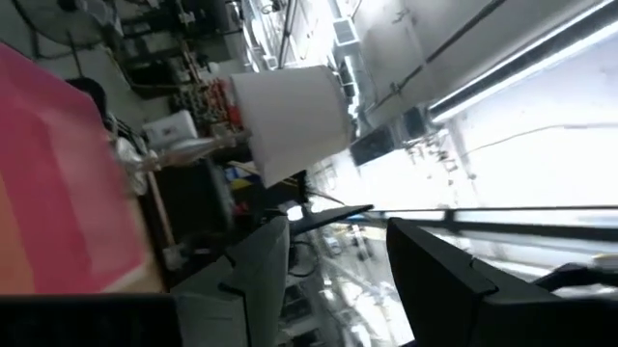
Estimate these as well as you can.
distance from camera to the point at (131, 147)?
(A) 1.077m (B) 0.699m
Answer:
B
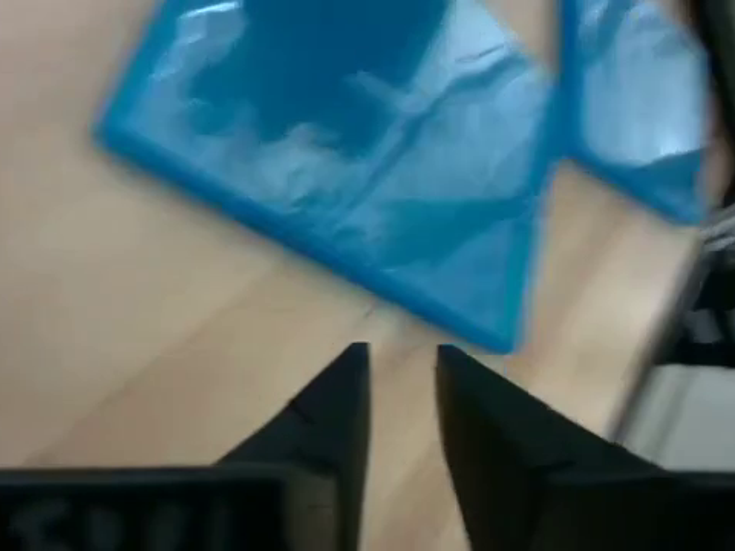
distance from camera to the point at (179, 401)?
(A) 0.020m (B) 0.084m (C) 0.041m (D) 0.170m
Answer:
D
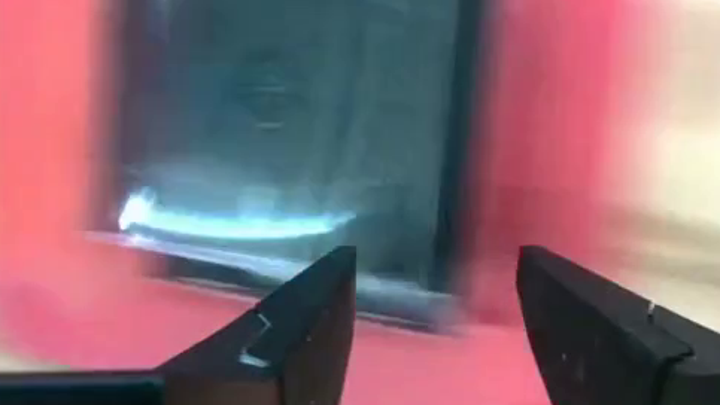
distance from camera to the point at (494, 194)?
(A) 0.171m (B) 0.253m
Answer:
A
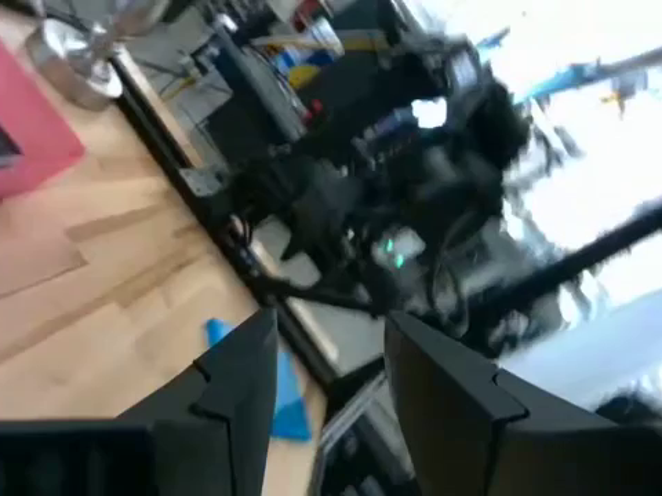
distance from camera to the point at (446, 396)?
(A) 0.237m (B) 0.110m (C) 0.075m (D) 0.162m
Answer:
C
